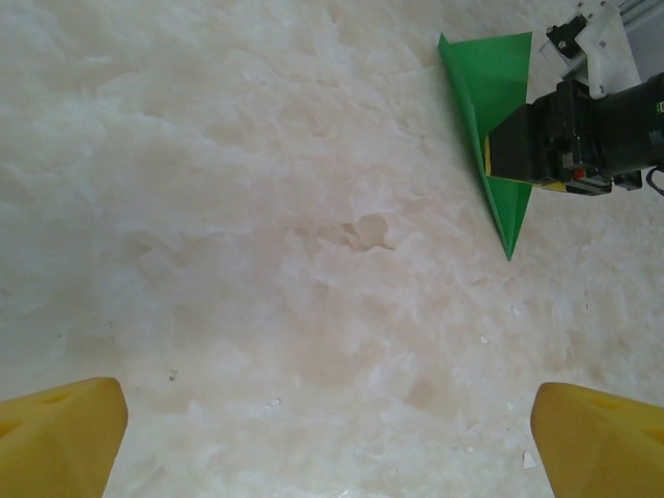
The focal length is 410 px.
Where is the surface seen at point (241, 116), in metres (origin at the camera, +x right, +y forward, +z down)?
(-0.053, 0.259, -0.086)

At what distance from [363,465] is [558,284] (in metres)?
0.269

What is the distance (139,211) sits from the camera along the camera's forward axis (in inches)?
8.39

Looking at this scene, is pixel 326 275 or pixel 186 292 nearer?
pixel 186 292

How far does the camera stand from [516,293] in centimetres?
35.3

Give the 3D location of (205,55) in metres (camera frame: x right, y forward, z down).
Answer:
(-0.075, 0.257, -0.125)

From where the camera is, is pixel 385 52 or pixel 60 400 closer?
pixel 60 400

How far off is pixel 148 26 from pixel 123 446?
232 millimetres

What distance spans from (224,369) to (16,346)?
0.093m

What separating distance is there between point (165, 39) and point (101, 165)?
0.093m

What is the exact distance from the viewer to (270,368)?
0.746 ft

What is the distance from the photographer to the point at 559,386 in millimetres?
86

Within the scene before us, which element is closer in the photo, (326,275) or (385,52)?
(326,275)

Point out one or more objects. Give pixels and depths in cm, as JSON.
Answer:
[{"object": "plane", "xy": [499, 83], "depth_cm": 36.2}]

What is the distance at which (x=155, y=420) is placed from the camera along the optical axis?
0.632ft

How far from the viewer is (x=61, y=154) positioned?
0.660ft

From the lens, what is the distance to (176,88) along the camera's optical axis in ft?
0.790

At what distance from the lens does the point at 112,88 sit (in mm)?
222
